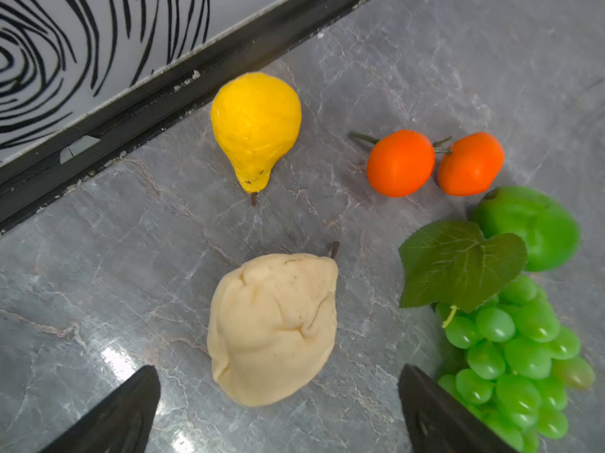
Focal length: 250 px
Prompt: To reach the grape leaf, which way would the yellow pear need to slide across the image, right or left?
Response: right

Prompt: Does the gripper overshoot the yellow pear with its fingertips when it advances 4 centimeters in its pointing direction? Return a boolean.
Response: false

Prompt: do the fingertips undershoot the grape leaf when the gripper goes 10 centimeters forward? Return a boolean.
Response: false

Prompt: The yellow pear remains still. In the picture, must the grape leaf travel down or up to get to it?
Response: up

